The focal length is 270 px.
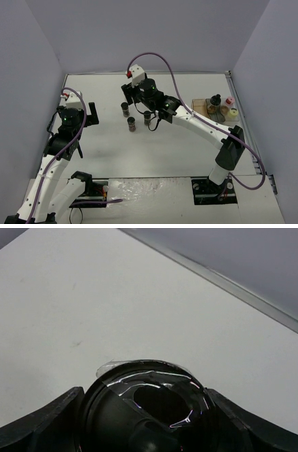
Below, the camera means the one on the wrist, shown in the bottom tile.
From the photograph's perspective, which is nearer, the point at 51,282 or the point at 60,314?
the point at 60,314

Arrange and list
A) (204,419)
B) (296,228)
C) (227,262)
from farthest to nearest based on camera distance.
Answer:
(227,262)
(296,228)
(204,419)

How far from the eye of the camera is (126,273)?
578mm

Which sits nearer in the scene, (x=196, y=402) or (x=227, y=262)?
(x=196, y=402)

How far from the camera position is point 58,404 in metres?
0.113

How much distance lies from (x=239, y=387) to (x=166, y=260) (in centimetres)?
31.8

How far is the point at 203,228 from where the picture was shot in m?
0.553

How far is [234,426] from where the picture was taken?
3.46 inches

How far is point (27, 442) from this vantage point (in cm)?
7.7

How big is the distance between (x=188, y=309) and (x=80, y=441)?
0.464 metres

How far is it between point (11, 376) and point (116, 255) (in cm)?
33.5

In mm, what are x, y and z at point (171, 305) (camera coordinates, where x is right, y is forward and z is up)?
(46, 548, 69)

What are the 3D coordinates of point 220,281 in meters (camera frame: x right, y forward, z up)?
(0.157, 0.600, 0.129)

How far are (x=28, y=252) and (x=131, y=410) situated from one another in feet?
1.926

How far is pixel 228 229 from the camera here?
0.523 m

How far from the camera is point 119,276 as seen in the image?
57.3 centimetres

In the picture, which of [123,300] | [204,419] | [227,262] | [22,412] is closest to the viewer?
[204,419]

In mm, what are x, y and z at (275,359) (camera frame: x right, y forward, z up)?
(239, 508, -37)

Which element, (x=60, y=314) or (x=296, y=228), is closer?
(x=296, y=228)

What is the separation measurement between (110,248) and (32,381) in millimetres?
342

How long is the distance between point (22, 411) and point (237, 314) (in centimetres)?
44.1

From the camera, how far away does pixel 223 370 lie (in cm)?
48.7

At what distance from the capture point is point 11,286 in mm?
538
